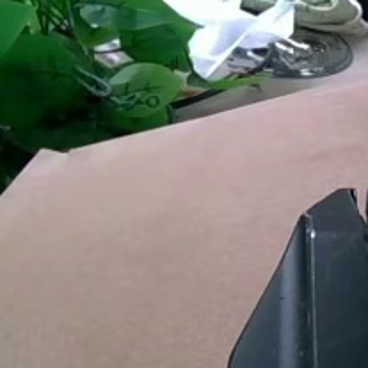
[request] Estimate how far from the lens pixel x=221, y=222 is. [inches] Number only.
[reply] 6.7
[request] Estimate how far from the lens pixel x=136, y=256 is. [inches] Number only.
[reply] 7.0
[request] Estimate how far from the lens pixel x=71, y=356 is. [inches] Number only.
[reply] 6.2
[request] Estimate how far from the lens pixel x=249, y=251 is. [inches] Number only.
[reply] 6.1
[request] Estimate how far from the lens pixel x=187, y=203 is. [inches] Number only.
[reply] 7.3
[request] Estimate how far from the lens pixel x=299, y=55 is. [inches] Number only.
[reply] 25.1
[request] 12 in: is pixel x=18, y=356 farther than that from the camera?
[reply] No.
